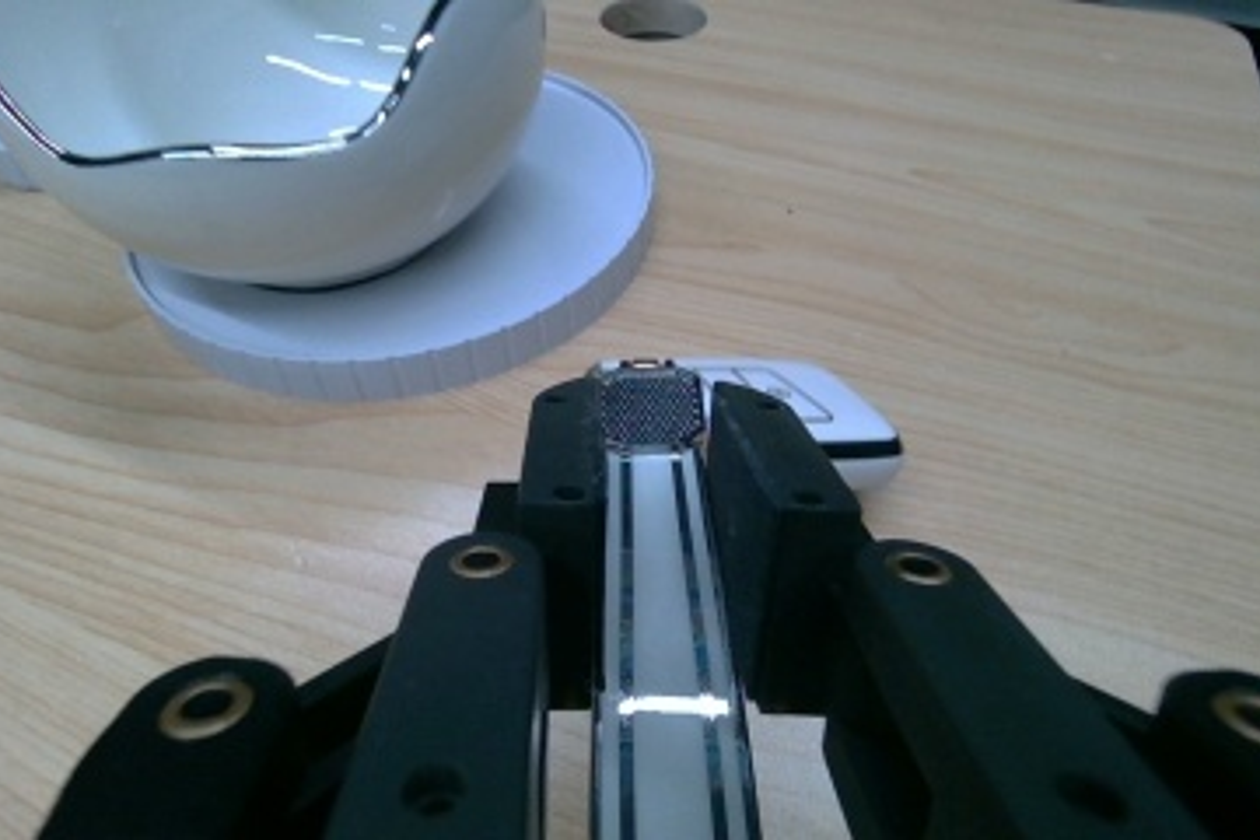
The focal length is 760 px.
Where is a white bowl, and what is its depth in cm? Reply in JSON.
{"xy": [180, 120], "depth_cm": 23.1}
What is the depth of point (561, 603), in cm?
8.0
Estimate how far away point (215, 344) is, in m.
0.200
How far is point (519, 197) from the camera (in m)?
0.239
